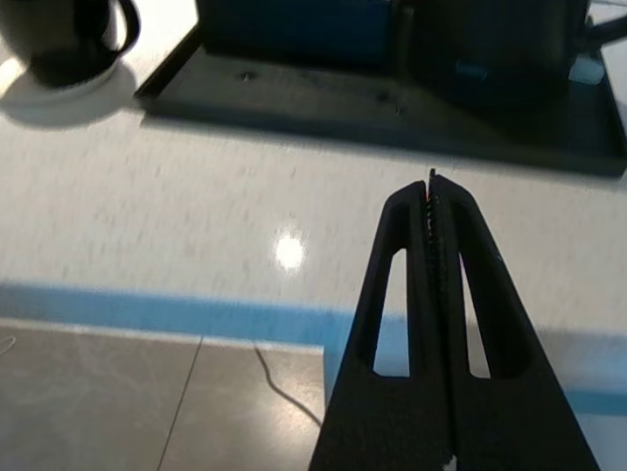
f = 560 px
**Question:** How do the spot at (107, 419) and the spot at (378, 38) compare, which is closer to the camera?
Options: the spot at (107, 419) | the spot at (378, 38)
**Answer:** the spot at (378, 38)

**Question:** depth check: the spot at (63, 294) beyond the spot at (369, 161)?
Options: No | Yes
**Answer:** No

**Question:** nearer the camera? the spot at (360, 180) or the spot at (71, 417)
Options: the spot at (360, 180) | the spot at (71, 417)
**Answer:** the spot at (360, 180)

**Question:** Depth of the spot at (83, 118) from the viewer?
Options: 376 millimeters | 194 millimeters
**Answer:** 376 millimeters

